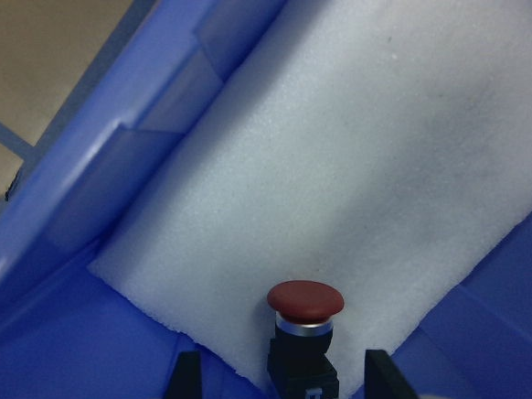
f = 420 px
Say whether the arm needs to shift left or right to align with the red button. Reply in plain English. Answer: The answer is right.
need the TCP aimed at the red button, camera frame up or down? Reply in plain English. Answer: Move up in the image.
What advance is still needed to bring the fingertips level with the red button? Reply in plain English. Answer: Around 50 mm forward.
